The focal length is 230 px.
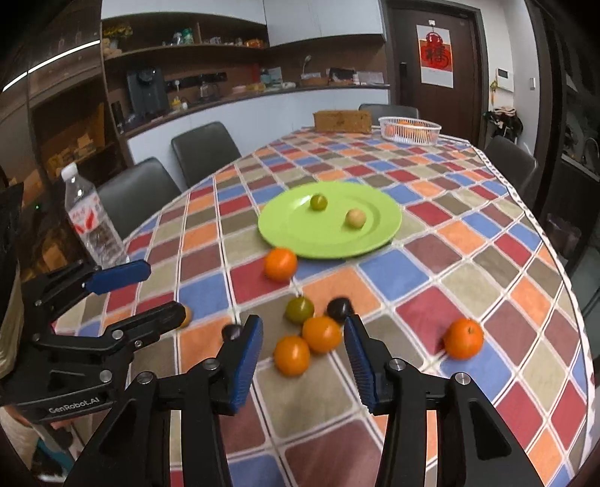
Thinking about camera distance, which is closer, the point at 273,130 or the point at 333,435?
the point at 333,435

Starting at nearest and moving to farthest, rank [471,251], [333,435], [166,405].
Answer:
[166,405] < [333,435] < [471,251]

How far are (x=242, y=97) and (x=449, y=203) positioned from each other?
152.4 centimetres

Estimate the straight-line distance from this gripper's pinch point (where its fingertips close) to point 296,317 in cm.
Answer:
9.2

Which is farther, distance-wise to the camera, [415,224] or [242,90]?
[242,90]

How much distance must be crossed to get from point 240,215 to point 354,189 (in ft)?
0.718

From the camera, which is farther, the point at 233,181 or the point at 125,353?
the point at 233,181

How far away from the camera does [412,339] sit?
0.648 ft

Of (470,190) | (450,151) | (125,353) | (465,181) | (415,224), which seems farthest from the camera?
(450,151)

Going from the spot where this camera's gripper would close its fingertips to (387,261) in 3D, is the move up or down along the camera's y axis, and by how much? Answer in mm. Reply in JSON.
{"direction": "up", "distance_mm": 32}

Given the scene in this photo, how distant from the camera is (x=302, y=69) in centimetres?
175.1

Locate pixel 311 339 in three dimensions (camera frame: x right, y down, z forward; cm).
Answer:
(0.6, 7.0, 19.2)

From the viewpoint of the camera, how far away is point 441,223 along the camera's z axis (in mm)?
333

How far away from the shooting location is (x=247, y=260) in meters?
0.316

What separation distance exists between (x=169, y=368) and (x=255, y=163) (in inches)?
24.96

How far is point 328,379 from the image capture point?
0.182 metres

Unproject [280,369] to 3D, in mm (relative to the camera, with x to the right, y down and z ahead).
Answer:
(-20, 95, 182)

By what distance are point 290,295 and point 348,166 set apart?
16.87 inches

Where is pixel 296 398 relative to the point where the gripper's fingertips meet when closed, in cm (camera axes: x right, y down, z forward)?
(-0.8, 8.3, 4.2)

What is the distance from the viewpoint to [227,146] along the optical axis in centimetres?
114.9

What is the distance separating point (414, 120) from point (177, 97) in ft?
5.027

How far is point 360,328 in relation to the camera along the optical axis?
4.12 inches

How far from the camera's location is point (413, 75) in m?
1.543

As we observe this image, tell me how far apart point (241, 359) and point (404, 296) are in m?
0.207

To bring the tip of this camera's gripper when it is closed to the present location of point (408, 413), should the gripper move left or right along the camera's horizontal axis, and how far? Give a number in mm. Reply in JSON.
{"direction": "right", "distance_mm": 30}

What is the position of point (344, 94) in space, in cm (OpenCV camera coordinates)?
(34.6, -140.9, 161.5)

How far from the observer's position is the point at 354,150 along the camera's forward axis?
2.209 feet
